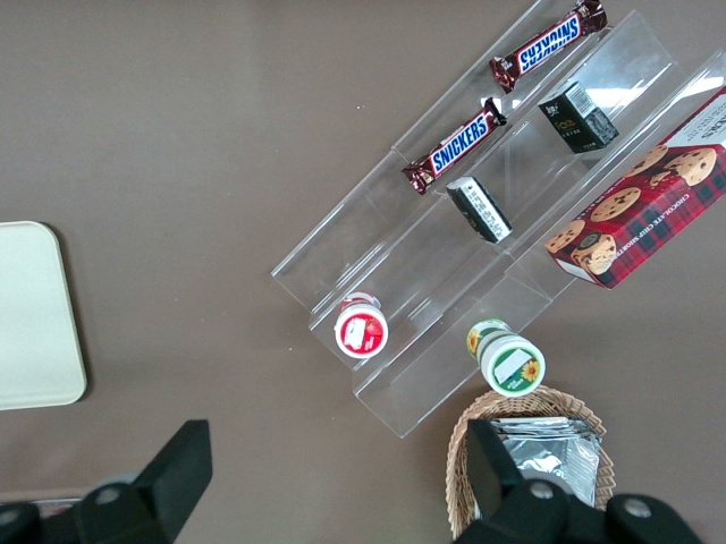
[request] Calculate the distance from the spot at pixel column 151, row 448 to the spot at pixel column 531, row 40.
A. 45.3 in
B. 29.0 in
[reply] B. 29.0 in
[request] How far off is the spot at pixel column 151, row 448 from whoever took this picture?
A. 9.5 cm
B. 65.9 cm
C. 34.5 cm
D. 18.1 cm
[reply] B. 65.9 cm
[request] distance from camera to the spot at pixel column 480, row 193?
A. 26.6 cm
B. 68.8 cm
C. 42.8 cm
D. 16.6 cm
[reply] C. 42.8 cm
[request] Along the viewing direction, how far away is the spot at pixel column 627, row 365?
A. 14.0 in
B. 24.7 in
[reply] B. 24.7 in
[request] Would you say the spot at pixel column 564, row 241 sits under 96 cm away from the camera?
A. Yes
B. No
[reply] A. Yes
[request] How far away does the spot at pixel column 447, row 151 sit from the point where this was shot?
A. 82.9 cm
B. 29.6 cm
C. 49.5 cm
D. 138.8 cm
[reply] C. 49.5 cm
